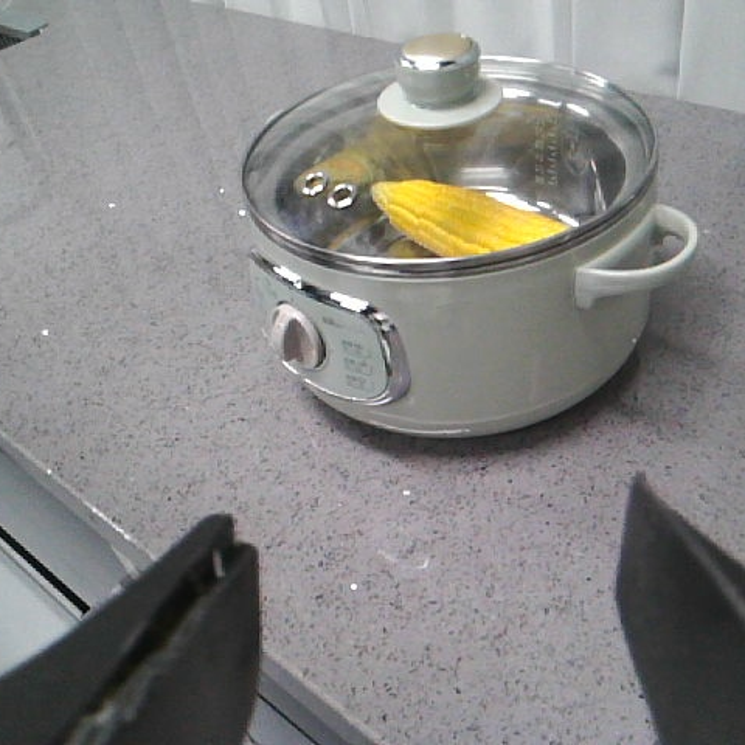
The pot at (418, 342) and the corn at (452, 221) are 12.5 cm apart.
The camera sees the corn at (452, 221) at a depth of 47.5 cm.
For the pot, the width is 23.7 cm.
